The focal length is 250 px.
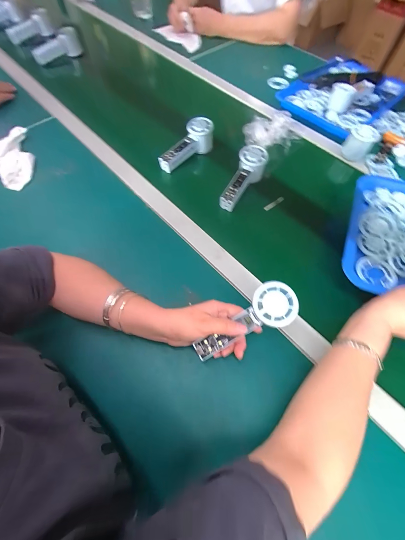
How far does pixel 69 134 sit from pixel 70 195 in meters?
0.189

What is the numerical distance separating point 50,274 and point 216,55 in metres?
0.959

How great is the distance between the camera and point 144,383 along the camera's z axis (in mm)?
364

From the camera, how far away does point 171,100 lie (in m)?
1.068

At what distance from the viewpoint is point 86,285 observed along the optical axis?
368 mm

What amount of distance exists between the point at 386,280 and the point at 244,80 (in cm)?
94.7

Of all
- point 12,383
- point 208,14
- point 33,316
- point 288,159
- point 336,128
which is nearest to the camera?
point 12,383

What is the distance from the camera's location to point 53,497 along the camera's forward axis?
17.0 centimetres

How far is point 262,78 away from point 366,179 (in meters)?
0.697

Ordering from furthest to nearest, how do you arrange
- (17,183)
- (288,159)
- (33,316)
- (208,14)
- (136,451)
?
(208,14) → (288,159) → (17,183) → (33,316) → (136,451)

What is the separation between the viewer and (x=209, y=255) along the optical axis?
1.576ft

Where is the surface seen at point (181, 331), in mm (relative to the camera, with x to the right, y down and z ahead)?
(-29, 84, 335)

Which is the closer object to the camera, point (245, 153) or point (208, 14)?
point (245, 153)

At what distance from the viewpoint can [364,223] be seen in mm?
448

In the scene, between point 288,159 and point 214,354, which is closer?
point 214,354

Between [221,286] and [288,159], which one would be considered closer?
[221,286]

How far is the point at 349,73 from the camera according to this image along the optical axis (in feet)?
2.312

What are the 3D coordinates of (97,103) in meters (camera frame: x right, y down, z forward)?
(-0.445, -0.707, 1.042)

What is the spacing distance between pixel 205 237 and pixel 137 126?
2.865 feet

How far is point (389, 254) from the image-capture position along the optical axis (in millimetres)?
420

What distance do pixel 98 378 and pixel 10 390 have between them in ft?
0.452

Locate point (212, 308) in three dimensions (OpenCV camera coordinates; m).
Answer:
(0.015, 0.055, 0.353)

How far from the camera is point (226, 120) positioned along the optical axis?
1032 millimetres
